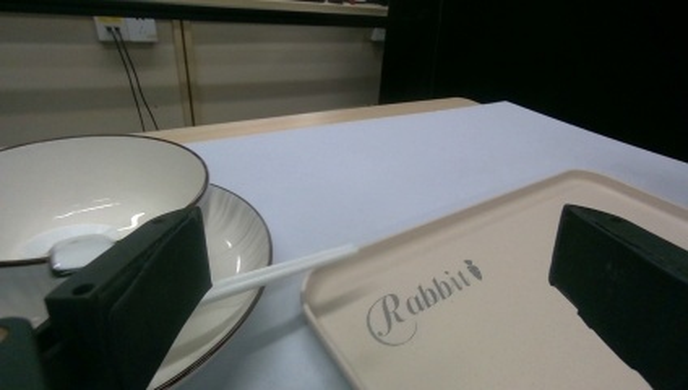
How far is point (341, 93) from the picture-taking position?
1783mm

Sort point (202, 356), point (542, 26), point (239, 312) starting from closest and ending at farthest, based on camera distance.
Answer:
point (202, 356)
point (239, 312)
point (542, 26)

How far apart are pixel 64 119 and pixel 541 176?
140.6 cm

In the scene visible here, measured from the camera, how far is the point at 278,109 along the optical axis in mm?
1624

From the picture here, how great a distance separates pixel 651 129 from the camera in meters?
0.826

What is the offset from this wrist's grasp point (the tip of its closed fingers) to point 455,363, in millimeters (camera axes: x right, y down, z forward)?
(49, 81, 71)

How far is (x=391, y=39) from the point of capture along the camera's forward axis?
1385mm

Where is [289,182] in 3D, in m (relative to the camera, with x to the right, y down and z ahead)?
(-0.051, -0.011, 0.327)

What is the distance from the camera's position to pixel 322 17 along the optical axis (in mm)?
1181

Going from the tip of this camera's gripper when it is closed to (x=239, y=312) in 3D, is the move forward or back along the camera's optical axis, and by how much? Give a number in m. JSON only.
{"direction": "forward", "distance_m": 0.058}

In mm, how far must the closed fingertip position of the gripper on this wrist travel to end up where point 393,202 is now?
208

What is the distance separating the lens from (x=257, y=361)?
6.93 inches

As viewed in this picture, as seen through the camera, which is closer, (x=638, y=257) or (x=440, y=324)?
(x=638, y=257)

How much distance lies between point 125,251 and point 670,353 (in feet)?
0.333

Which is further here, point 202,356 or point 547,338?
point 547,338

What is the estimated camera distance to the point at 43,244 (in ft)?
0.633

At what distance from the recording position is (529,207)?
32.9cm

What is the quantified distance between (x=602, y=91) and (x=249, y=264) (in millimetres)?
1045

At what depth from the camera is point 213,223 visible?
24.5cm

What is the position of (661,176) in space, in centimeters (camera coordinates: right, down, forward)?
(39.6, -2.3, 43.6)

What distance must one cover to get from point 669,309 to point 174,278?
94 millimetres

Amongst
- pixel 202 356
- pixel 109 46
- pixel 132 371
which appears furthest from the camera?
pixel 109 46

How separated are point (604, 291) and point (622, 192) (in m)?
0.385

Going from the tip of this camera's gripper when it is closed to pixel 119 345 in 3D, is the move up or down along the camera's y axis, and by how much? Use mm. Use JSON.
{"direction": "down", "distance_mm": 18}

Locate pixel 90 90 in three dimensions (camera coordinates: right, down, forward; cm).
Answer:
(-85.0, -34.9, 116.5)

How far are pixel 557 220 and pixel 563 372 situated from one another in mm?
166

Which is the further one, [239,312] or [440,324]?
[440,324]
